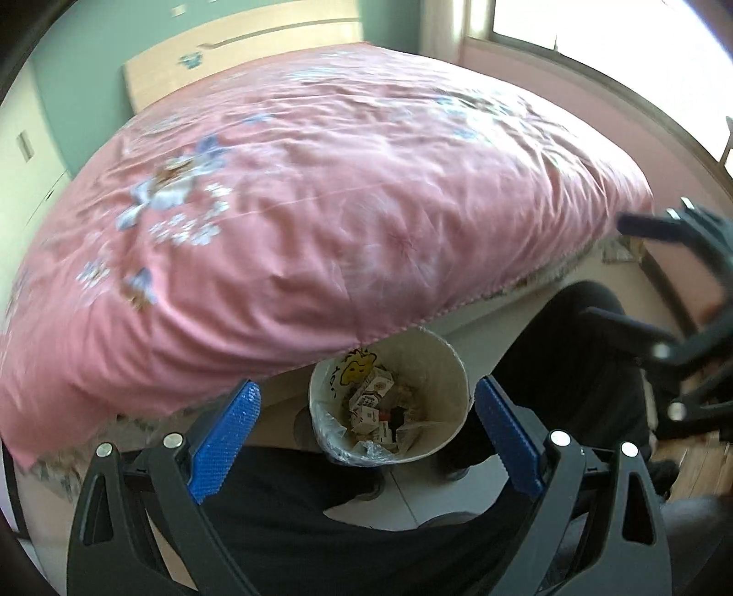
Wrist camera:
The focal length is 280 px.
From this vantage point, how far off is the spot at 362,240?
26.7 cm
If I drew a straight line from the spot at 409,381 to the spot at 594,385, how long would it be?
45.8 cm
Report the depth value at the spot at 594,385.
21.5 cm
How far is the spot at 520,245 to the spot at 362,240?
21.6 cm
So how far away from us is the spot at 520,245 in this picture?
32.7 cm
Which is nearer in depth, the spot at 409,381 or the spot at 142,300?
the spot at 142,300
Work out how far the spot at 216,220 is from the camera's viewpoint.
25.5 cm
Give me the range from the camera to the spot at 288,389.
65.0 cm
